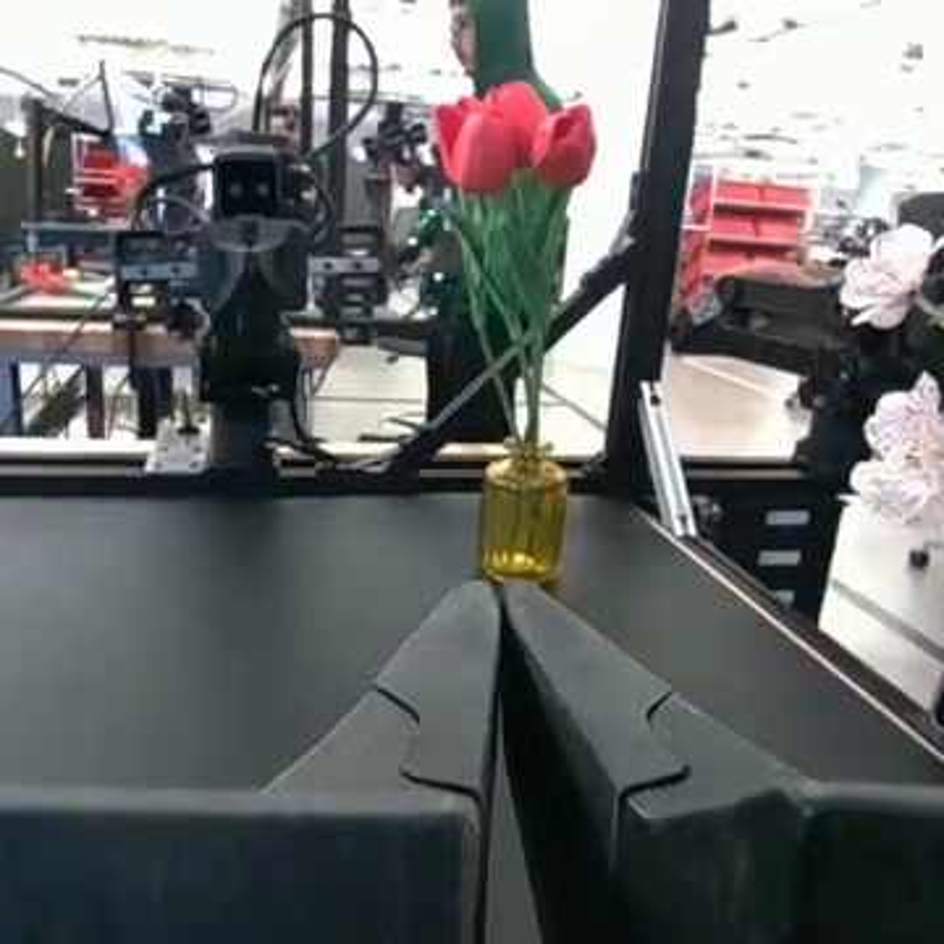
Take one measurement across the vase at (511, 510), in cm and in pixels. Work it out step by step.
True size ≈ 5.9 cm
Opposite edges: (480, 509), (564, 514)
Apparent size = sqrt((564 - 480)^2 + (514 - 509)^2) = 84 px
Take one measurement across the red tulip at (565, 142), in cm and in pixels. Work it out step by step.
True size ≈ 3.8 cm
Opposite edges: (565, 111), (565, 190)
Apparent size = 190 - 111 = 79 px
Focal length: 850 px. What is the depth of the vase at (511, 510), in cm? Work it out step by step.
Distance from the camera = focal length * true size / apparent size = 850 * 5.9 / 84 = 59.7 cm
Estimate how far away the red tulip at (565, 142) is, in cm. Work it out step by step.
Distance from the camera = focal length * true size / apparent size = 850 * 3.8 / 79 = 40.9 cm
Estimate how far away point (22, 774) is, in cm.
38.0
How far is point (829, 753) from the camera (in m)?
0.430
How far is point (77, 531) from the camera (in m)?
0.655
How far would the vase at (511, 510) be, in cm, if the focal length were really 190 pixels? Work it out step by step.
Distance from the camera = focal length * true size / apparent size = 190 * 5.9 / 84 = 13.3 cm
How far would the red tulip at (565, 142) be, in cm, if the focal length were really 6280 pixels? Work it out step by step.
Distance from the camera = focal length * true size / apparent size = 6280 * 3.8 / 79 = 302.1 cm
